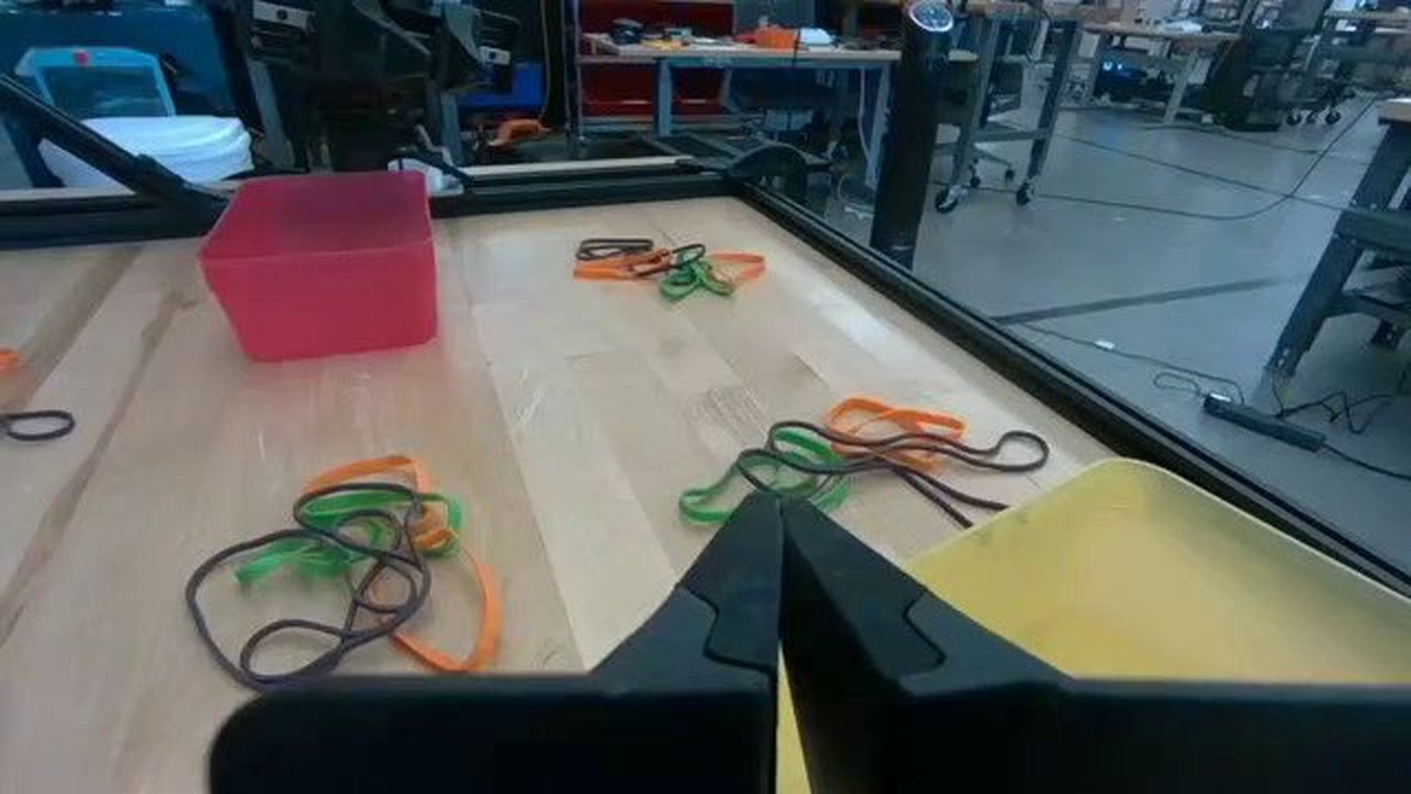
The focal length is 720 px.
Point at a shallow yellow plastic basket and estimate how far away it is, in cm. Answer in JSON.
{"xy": [1118, 574], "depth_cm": 27.4}
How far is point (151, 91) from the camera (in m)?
2.671
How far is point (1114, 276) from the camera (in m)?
3.123
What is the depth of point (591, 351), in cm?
45.9
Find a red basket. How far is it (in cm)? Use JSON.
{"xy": [320, 287], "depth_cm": 41.4}
